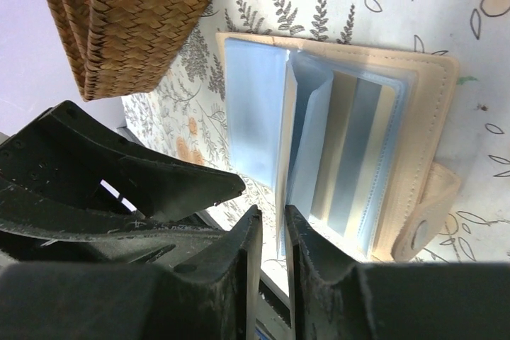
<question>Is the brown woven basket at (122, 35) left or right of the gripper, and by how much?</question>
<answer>Left: 11.2 cm</answer>
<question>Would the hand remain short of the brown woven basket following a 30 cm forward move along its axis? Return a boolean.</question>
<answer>False</answer>
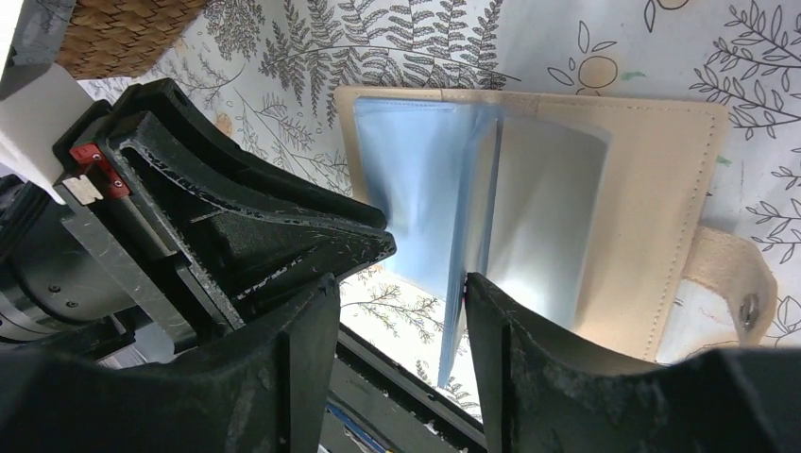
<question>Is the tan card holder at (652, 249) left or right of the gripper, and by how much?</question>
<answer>Right: 9.1 cm</answer>
